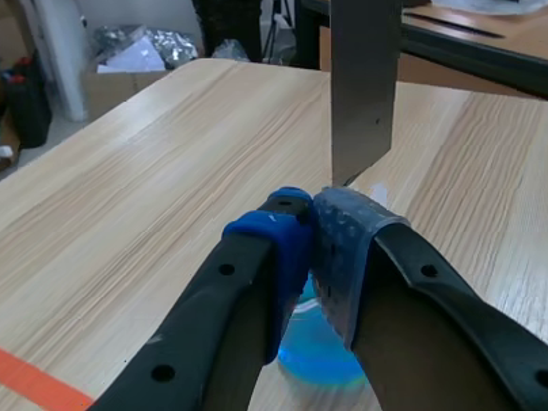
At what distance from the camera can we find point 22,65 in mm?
2374

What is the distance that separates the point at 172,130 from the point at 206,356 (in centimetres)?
58.4

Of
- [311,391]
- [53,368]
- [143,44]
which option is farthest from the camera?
[143,44]

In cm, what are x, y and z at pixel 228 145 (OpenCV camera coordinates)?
(-5.1, -6.6, 59.4)

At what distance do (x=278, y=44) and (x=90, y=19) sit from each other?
95.7cm

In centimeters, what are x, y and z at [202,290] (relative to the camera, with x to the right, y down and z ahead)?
(-1.2, 1.4, 8.7)

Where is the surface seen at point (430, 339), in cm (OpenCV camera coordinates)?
(2.4, 2.1, 8.3)

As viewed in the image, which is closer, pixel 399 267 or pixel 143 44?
pixel 399 267

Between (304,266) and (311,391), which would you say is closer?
(304,266)

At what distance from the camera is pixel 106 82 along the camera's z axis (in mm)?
2358

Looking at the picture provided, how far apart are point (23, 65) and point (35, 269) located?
2.249 meters

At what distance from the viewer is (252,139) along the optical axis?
0.602 m

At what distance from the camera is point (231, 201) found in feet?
1.657

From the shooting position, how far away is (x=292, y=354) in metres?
0.318

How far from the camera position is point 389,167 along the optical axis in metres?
0.537

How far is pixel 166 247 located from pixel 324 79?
0.378 metres

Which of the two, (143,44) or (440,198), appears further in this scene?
(143,44)

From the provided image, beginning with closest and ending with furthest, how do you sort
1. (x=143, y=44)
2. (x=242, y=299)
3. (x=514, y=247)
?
(x=242, y=299) → (x=514, y=247) → (x=143, y=44)

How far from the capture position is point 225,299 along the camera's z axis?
84 millimetres

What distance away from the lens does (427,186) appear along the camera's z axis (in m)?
0.506

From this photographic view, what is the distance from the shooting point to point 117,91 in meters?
2.382

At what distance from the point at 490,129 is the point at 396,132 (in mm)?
101

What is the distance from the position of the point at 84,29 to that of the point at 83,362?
2496 millimetres
